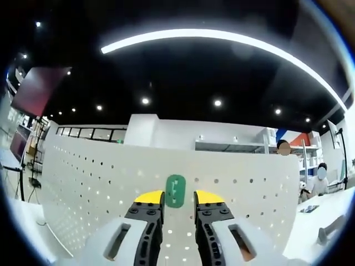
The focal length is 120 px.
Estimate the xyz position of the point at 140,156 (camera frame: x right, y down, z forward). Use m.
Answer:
(-0.057, 0.028, 0.163)

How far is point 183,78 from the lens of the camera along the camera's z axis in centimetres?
217.1

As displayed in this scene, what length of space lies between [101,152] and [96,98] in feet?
12.244

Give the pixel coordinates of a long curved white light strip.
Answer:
(222,37)

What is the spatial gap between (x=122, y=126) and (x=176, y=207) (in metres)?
4.133

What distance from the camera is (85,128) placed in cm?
388.4

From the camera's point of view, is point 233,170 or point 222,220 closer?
point 222,220

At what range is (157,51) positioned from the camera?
5.500 ft

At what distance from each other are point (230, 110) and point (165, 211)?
9.529ft

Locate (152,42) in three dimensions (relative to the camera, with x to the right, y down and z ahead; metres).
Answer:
(-0.457, -1.643, 1.502)

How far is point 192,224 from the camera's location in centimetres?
12.0

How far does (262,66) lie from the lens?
4.838 feet

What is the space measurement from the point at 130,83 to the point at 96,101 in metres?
1.591

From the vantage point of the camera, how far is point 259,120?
2699mm

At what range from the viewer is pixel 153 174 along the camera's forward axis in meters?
0.151

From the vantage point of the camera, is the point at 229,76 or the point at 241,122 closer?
the point at 229,76

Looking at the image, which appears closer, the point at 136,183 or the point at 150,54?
the point at 136,183

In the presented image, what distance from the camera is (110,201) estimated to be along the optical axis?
0.457 ft
